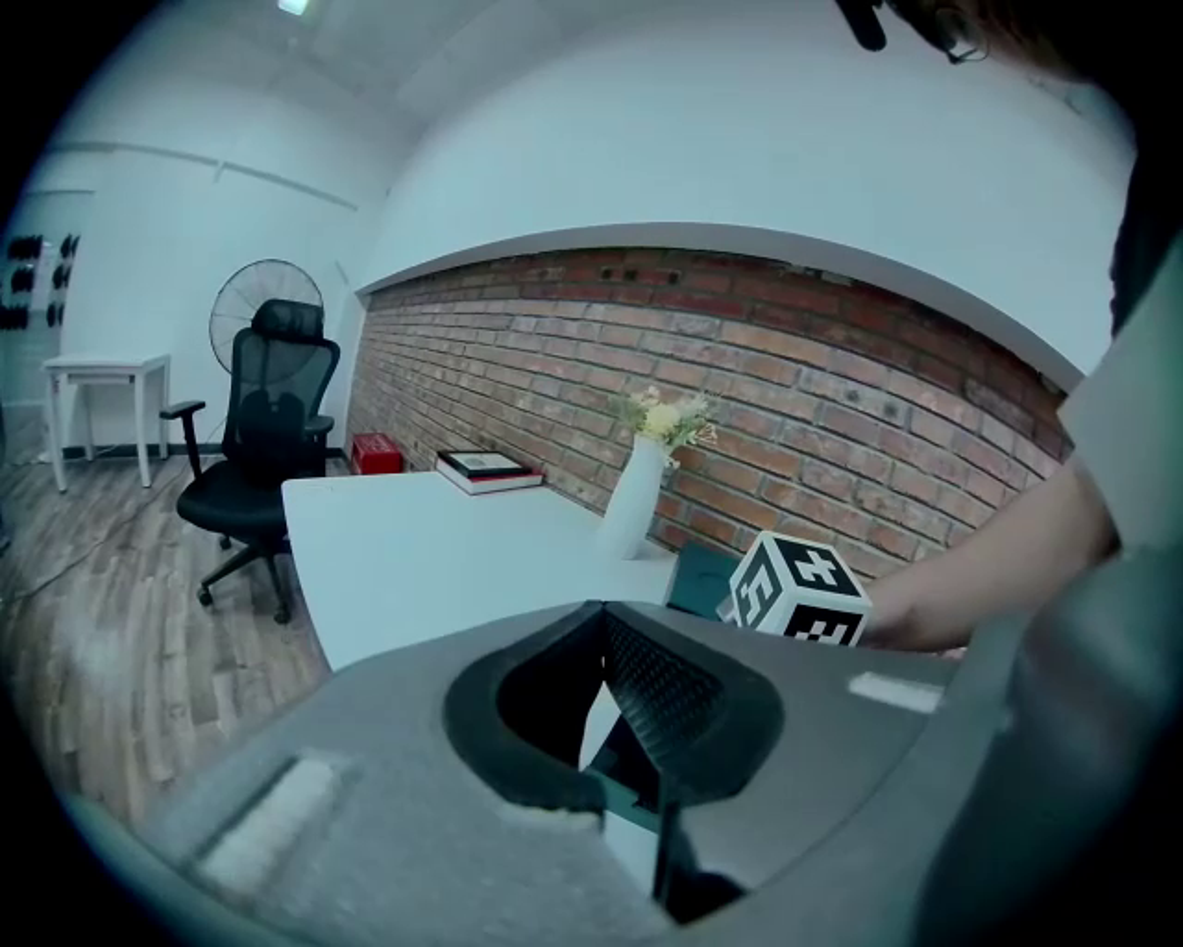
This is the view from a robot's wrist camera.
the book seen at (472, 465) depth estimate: 64.7 centimetres
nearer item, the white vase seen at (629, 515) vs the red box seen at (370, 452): The white vase
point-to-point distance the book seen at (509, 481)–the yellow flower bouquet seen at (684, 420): 44.2 centimetres
